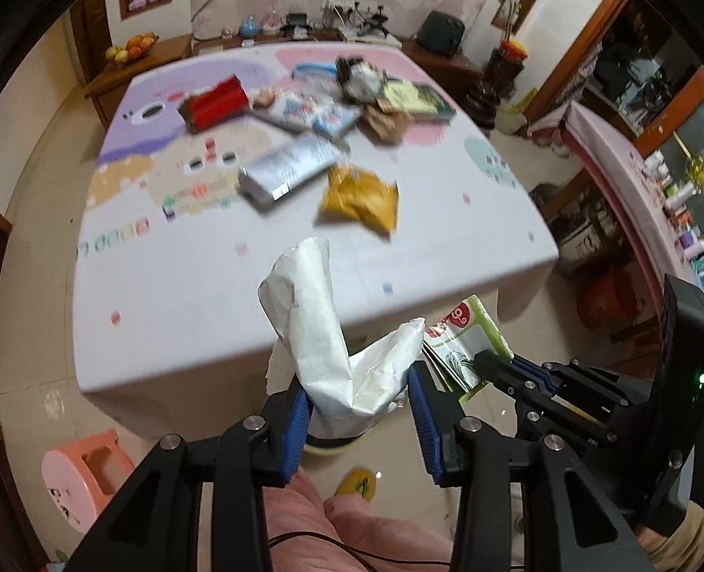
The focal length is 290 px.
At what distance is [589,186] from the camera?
31.17 inches

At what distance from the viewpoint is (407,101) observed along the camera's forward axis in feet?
1.245

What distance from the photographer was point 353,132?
1.192ft

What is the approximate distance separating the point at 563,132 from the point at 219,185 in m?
1.156

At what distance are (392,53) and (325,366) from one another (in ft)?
2.466

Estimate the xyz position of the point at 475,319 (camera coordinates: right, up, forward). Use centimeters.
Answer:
(8.2, -2.2, 17.8)

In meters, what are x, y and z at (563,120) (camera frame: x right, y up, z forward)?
(0.789, 0.636, 0.725)

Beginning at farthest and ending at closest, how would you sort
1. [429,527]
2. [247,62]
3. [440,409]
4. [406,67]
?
[429,527]
[406,67]
[247,62]
[440,409]

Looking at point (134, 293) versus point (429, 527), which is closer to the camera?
point (134, 293)

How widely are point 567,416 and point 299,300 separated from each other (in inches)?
5.34

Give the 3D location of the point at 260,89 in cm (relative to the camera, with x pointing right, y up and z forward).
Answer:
(-15.4, 32.8, 37.8)

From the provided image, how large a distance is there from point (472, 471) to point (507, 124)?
88.81 inches

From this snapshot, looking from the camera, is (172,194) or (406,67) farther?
(406,67)

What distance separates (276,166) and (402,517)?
3.323ft

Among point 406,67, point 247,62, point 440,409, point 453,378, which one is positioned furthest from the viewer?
point 406,67

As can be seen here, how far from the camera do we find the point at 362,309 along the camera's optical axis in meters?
0.267

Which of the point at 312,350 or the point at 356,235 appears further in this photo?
the point at 356,235

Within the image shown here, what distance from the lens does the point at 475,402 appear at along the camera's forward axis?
35.20 inches

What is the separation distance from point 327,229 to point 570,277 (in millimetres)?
1545

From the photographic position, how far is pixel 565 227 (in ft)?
3.867

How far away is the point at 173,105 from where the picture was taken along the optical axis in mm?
337

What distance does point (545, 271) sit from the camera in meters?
0.383

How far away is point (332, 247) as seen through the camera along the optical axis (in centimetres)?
28.6
